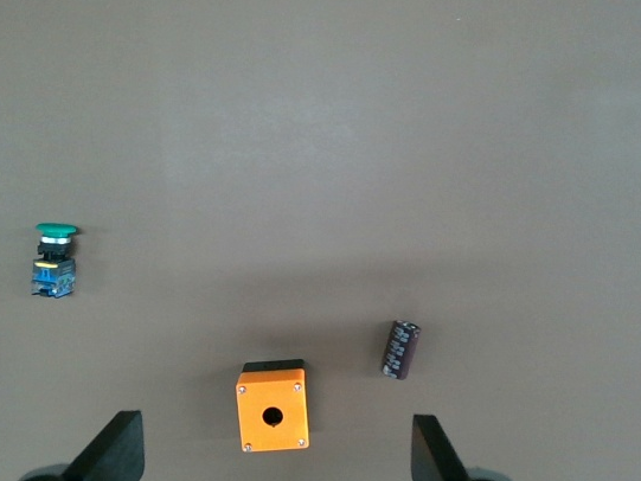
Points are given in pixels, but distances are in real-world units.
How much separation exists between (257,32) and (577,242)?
429 mm

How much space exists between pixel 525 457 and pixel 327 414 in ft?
0.83

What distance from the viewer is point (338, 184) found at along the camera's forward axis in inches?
20.31

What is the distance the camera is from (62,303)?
1.710ft

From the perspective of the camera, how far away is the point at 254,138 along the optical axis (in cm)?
50.7

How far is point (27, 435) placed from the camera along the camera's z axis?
0.54 meters

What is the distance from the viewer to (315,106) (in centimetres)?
50.6

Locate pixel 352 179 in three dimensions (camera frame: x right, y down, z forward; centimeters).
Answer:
(3.5, -6.8, 51.6)

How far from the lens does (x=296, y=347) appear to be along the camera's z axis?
0.54 metres

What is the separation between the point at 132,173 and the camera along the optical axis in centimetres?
50.7

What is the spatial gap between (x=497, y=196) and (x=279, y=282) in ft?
0.87

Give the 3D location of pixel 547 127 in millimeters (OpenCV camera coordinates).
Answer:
(252, -125, 516)

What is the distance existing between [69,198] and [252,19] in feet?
0.93

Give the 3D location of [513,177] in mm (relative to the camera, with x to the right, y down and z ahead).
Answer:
(217, -71, 521)

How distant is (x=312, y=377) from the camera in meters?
0.54

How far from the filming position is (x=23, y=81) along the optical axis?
0.49m

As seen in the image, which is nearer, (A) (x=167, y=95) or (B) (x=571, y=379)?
(A) (x=167, y=95)

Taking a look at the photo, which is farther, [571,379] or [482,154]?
[571,379]

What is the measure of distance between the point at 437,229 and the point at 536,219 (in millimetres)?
114

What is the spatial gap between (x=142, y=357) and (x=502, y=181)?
18.21 inches
